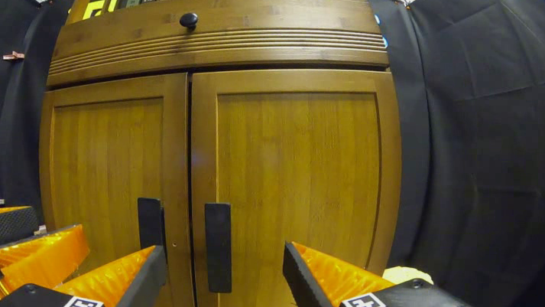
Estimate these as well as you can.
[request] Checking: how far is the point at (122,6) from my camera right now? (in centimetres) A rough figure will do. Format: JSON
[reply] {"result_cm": 53}
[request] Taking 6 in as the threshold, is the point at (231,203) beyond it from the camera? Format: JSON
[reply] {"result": true}
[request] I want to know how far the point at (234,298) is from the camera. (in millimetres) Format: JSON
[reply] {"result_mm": 302}
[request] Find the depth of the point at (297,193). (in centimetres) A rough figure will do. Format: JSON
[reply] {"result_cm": 30}
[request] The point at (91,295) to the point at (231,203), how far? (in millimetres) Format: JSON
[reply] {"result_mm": 235}
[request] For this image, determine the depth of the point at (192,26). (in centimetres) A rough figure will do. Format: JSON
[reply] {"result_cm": 29}
